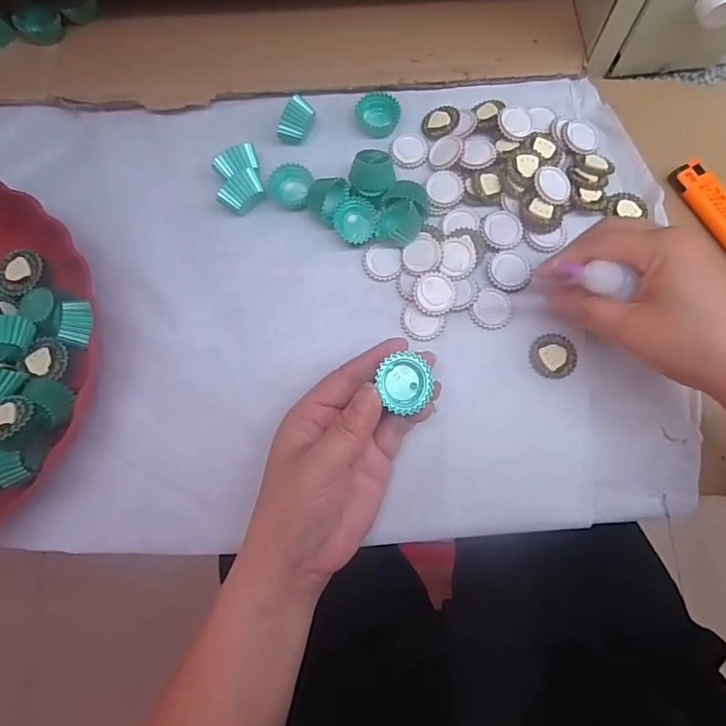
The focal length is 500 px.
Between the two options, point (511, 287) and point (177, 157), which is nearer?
point (511, 287)

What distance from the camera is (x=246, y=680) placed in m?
0.285

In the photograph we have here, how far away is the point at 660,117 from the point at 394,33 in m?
0.220

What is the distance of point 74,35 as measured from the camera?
38.7 cm

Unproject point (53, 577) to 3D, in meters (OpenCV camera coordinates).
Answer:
(-0.581, 0.396, 1.028)

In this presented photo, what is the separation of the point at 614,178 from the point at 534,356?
148 mm

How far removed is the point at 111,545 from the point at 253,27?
41.2cm

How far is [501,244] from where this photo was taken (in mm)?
330

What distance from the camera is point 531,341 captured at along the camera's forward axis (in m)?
0.324

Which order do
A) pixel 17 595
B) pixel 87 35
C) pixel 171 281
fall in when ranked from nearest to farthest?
pixel 171 281 < pixel 87 35 < pixel 17 595

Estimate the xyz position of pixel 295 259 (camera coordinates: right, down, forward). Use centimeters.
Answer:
(-4.7, -7.5, 34.7)

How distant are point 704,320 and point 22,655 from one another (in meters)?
1.224

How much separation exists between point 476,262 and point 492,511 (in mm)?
158

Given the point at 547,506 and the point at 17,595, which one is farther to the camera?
the point at 17,595

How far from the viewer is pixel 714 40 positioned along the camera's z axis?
332 millimetres

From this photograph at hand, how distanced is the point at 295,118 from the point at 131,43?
0.172 meters

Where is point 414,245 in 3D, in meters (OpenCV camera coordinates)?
(0.036, -0.081, 0.329)

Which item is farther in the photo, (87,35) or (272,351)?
(87,35)

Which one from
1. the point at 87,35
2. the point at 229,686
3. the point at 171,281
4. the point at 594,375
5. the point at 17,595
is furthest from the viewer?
the point at 17,595

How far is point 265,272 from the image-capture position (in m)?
0.346

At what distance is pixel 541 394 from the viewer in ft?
1.044

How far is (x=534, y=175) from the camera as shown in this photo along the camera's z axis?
1.057ft

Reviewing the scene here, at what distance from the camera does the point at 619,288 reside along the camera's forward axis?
0.819ft
